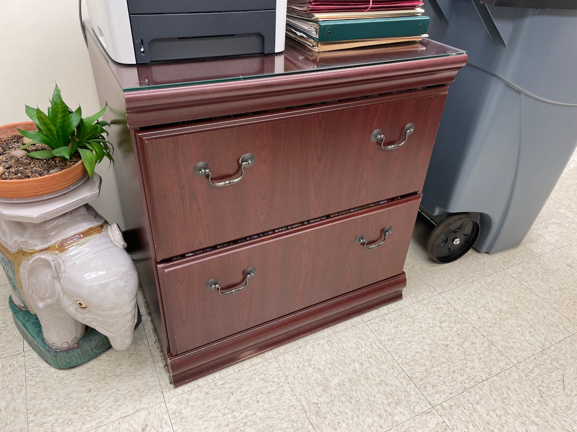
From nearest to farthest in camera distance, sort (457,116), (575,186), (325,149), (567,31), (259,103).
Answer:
(259,103) → (325,149) → (567,31) → (457,116) → (575,186)

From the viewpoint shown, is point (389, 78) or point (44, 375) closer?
point (389, 78)

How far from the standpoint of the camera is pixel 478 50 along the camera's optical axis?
109cm

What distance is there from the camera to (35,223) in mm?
857

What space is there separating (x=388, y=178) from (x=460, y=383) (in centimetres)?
59

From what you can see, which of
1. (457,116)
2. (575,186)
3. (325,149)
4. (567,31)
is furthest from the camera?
(575,186)

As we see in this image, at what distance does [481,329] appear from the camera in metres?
1.23

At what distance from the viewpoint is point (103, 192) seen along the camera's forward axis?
1.29 m

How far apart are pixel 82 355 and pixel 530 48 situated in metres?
1.38

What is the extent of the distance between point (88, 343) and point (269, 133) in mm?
736

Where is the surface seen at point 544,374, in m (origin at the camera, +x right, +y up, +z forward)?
(0.70, -0.44, 1.11)

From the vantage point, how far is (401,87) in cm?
85

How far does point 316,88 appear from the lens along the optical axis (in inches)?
29.3

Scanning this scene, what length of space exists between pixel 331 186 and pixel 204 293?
0.37 meters

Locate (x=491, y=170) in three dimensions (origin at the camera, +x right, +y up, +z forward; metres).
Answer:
(0.62, 0.14, 1.24)

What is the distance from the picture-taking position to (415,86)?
87 centimetres

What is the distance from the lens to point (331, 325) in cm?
121

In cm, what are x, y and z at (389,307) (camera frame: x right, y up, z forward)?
(32, -29, 129)

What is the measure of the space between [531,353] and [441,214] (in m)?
0.53

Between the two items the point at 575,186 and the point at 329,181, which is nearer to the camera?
the point at 329,181

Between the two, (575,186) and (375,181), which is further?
(575,186)

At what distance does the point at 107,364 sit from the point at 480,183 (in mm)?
1202

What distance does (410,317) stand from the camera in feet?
4.12
